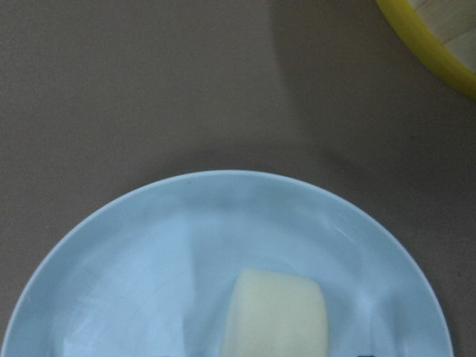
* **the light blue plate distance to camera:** 6.1 in.
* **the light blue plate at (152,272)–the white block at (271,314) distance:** 2.3 in.
